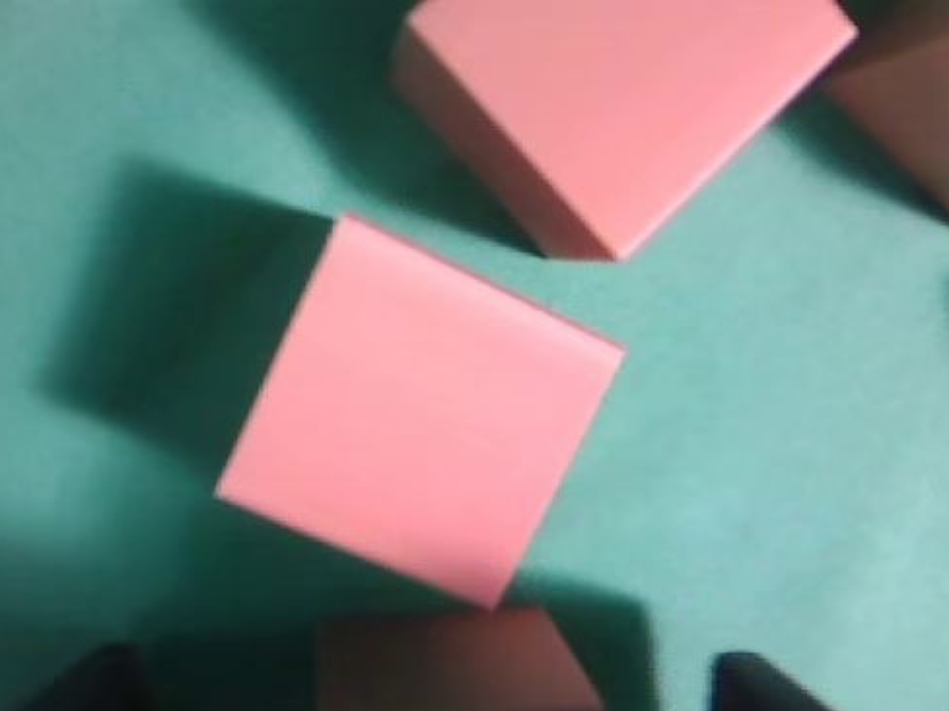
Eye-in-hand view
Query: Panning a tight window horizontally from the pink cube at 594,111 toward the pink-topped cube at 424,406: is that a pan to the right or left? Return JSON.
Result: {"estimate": "left"}
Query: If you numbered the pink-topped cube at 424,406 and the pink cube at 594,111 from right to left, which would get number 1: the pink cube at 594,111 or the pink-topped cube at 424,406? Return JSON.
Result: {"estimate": "the pink cube"}
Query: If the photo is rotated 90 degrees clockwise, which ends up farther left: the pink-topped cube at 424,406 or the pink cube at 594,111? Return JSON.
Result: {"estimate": "the pink-topped cube"}
